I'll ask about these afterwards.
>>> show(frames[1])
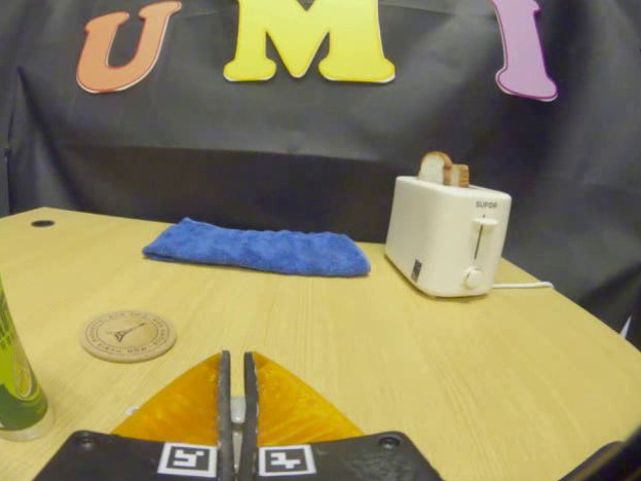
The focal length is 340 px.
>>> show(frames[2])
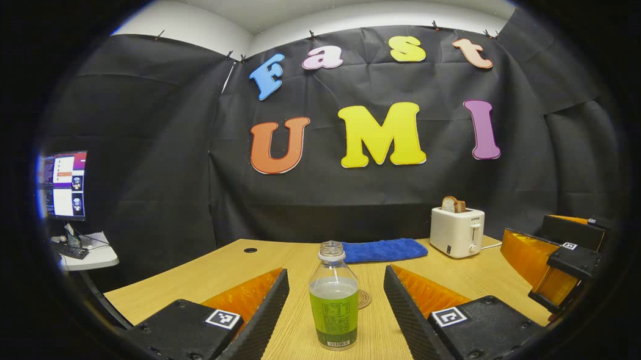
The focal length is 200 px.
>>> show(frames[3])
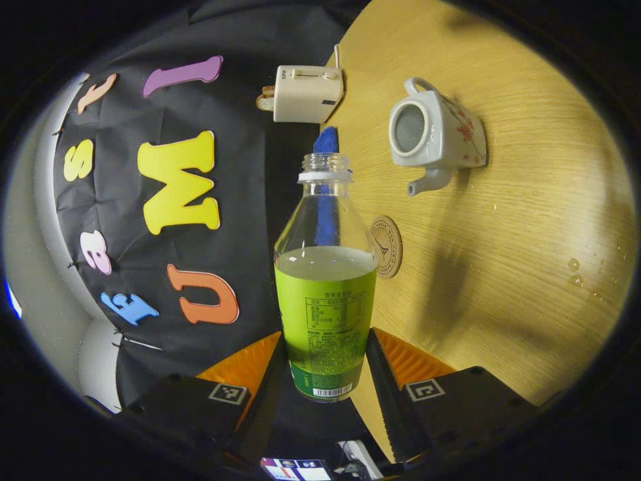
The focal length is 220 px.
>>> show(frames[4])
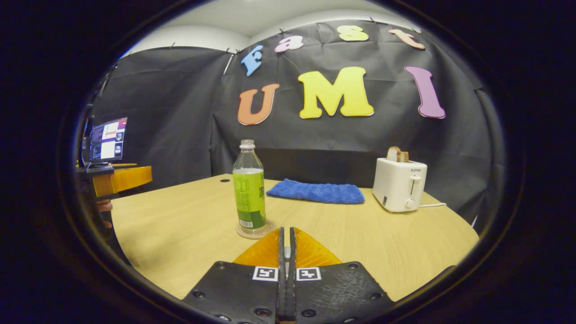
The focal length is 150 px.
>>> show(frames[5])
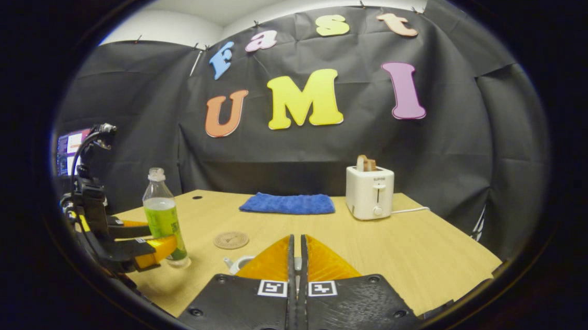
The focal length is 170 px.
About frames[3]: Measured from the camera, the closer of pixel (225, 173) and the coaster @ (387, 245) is the coaster @ (387, 245).
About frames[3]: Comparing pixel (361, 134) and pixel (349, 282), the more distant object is pixel (361, 134).
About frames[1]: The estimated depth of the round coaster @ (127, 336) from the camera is 24.3 cm.
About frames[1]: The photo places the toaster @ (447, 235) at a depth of 41.4 cm.
